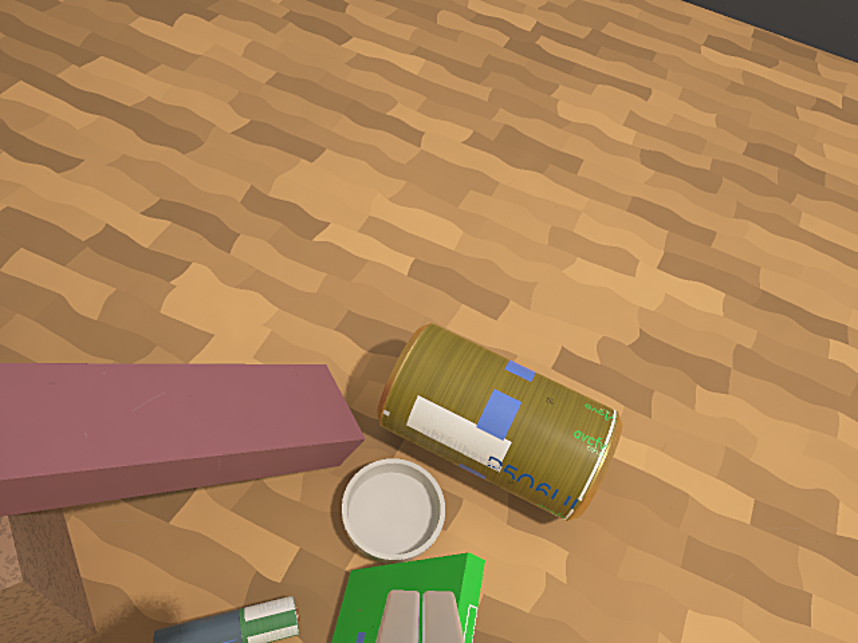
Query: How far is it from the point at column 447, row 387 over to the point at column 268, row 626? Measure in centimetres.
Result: 14
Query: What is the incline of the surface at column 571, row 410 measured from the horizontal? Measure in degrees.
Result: 11
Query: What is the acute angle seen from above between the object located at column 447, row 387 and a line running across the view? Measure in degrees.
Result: 26
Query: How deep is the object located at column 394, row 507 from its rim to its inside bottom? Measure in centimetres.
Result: 1
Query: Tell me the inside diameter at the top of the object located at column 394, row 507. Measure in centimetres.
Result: 5
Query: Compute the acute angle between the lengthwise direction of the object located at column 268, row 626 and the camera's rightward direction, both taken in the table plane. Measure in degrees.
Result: 15
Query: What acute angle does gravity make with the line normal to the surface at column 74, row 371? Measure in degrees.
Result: 35
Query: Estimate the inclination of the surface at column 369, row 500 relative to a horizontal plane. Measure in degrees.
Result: 0
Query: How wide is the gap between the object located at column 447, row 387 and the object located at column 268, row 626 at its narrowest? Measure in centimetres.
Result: 10
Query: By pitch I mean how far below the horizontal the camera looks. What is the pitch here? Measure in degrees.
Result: 55
